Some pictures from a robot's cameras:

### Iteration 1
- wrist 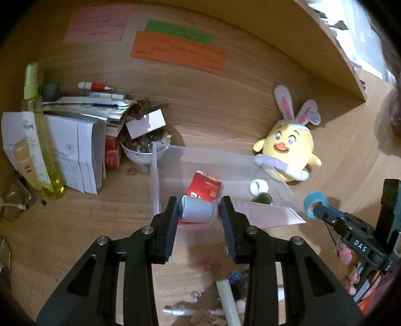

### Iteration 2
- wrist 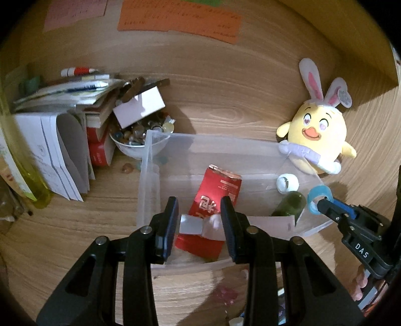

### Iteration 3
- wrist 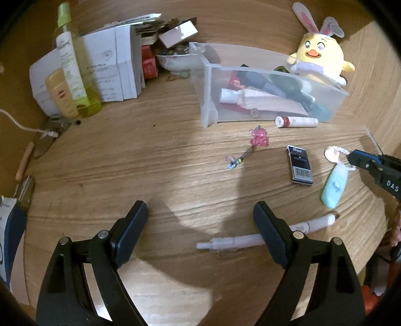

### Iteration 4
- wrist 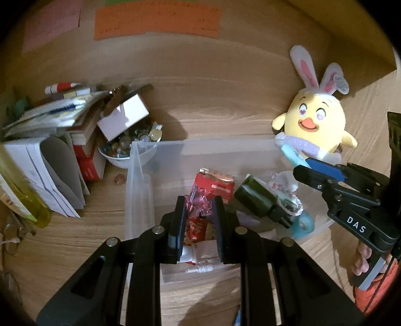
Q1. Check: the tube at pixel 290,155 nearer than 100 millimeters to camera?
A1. no

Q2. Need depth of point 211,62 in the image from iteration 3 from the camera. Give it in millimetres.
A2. Along the camera's viewing axis, point 211,62 in the image from iteration 3 is 250 millimeters out.

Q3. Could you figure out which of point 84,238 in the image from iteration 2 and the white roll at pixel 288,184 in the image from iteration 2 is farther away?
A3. Of the pair point 84,238 in the image from iteration 2 and the white roll at pixel 288,184 in the image from iteration 2, the one farther out is the white roll at pixel 288,184 in the image from iteration 2.

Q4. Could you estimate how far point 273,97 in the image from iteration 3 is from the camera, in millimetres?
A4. By my estimate, point 273,97 in the image from iteration 3 is 160 millimeters from the camera.

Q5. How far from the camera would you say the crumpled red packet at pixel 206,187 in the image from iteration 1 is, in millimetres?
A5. The crumpled red packet at pixel 206,187 in the image from iteration 1 appears at a camera distance of 281 millimeters.

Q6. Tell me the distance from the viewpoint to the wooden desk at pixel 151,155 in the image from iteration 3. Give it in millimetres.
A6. The estimated depth of the wooden desk at pixel 151,155 in the image from iteration 3 from the camera is 155 millimeters.

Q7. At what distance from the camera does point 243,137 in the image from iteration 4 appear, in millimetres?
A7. The photo places point 243,137 in the image from iteration 4 at a depth of 370 millimeters.

